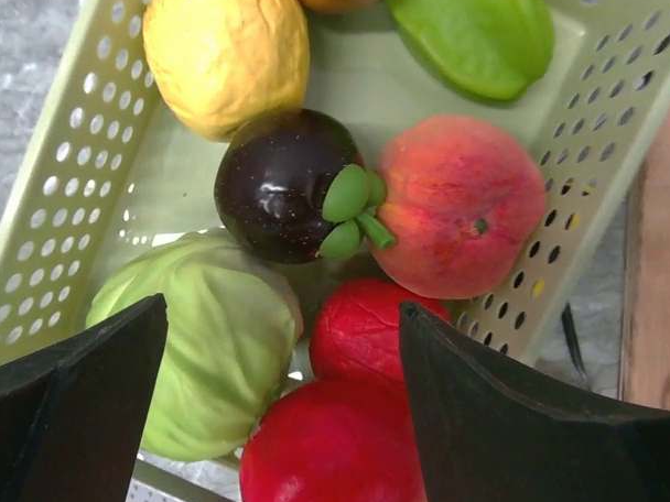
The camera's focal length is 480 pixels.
(1) gripper has to go left to reach the red fruit seen at (328, 459)?
Solution: Nope.
(2) How far in front of the tool tip does the green cabbage seen at (235, 315) sit along the gripper's axis, ignoring sideways offset?
Solution: Looks like 16 millimetres.
(3) How far away is the pale green basket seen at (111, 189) from the hand's fingertips?
Solution: Around 142 millimetres, I'd say.
